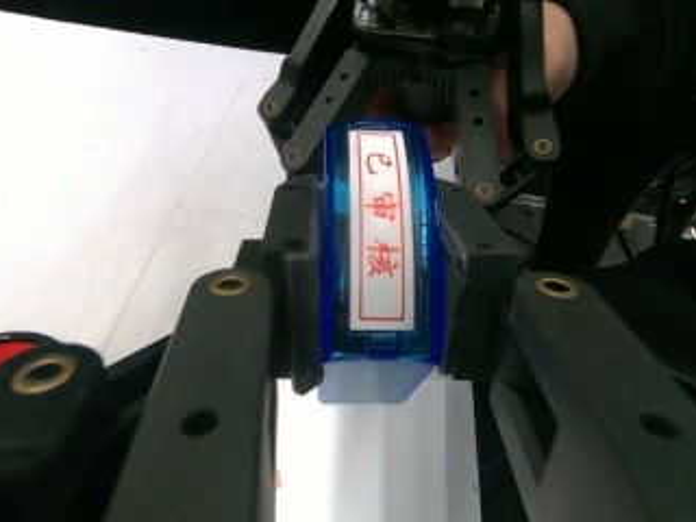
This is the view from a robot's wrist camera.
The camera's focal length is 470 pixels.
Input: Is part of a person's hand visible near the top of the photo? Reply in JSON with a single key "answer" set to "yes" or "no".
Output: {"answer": "yes"}
Input: How much distance separates the camera from the blue stamp at pixel column 379, row 246? In cm, please. No need to be exact. Answer in JSON.
Output: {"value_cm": 10}
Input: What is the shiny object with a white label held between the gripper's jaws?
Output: It is a blue self-inking stamp.
Input: At what distance from the camera does the white table at pixel column 70, row 140 appear? In cm, please. No need to be exact. Answer in JSON.
Output: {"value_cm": 36}
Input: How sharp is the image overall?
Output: Slightly soft and grainy
